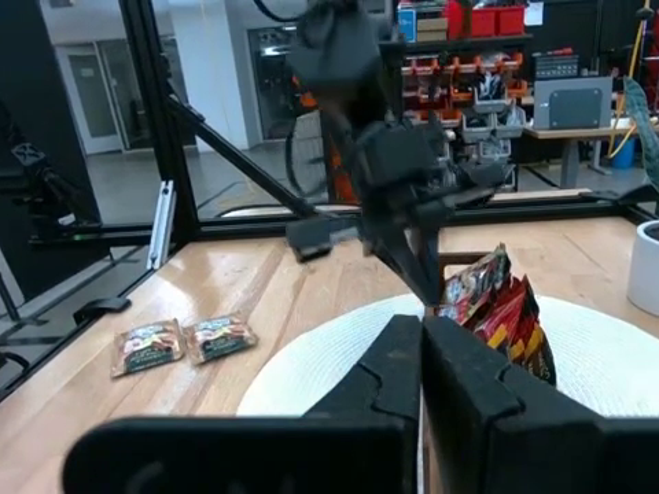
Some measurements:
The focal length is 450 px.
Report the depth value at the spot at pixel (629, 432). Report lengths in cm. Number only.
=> 3.3
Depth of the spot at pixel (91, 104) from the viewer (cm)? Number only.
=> 430.5
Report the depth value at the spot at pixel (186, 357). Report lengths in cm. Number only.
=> 45.4
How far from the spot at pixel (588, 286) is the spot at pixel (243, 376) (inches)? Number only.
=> 15.1
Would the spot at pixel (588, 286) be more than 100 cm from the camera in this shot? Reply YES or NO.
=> NO
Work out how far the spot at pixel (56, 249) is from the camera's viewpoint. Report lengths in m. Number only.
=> 0.814
